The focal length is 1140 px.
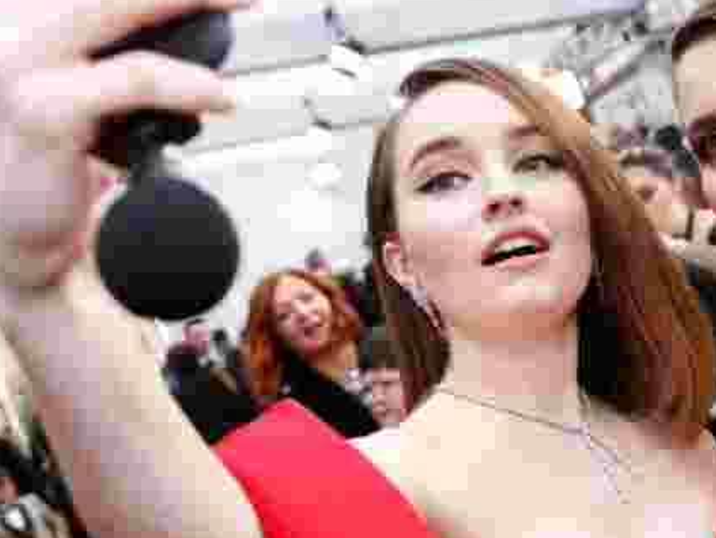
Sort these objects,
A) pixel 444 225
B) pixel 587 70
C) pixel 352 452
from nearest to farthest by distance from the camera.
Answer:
1. pixel 352 452
2. pixel 444 225
3. pixel 587 70

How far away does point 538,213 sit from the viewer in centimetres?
115

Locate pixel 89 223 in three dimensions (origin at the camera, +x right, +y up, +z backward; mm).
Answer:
(-153, 26, -689)

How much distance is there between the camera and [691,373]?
1.26m

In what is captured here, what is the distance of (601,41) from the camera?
13068mm

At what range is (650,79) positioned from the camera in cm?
1225

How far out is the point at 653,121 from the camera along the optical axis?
12162 millimetres

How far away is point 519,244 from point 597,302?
0.67 feet

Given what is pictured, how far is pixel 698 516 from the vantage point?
45.1 inches

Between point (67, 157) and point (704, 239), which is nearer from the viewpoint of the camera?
point (67, 157)

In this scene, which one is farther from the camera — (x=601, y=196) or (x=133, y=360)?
(x=601, y=196)

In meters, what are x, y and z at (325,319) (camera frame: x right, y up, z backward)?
(-0.09, -0.15, -3.48)

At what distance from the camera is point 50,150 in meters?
0.64

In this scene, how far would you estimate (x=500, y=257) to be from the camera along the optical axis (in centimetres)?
114

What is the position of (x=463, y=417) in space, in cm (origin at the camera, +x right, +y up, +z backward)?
(11, -15, -114)

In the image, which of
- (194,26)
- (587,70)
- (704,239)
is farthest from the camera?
(587,70)

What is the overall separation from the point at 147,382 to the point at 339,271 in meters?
15.0

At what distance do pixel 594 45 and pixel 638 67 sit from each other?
4.25 ft

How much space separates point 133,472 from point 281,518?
146 millimetres

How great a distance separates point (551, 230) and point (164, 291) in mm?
629

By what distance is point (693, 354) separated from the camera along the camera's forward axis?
127 centimetres

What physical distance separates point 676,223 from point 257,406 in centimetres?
198

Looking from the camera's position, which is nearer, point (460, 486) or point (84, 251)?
point (84, 251)
